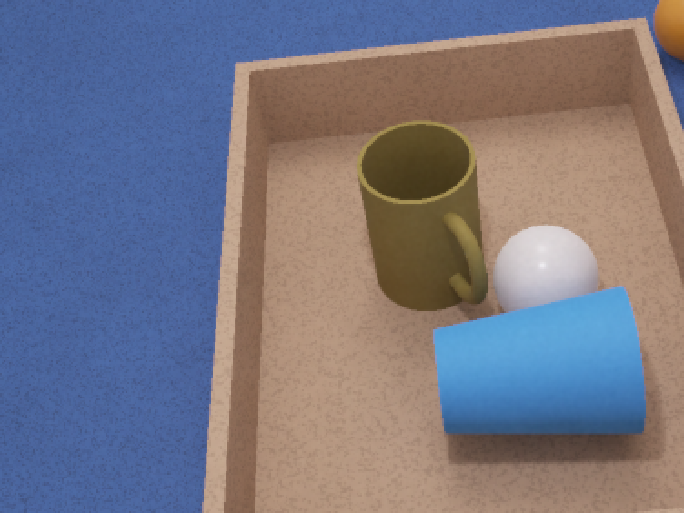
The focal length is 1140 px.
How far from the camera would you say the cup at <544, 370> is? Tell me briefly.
62.1 centimeters or so.

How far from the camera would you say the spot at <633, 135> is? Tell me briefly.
83.3 centimeters or so.

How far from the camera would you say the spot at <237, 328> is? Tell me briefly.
68.2 centimeters or so.

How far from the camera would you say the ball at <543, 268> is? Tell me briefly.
68.1 centimeters or so.

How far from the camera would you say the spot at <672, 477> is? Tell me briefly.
64.6 centimeters or so.

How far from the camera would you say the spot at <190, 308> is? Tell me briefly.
78.9 centimeters or so.

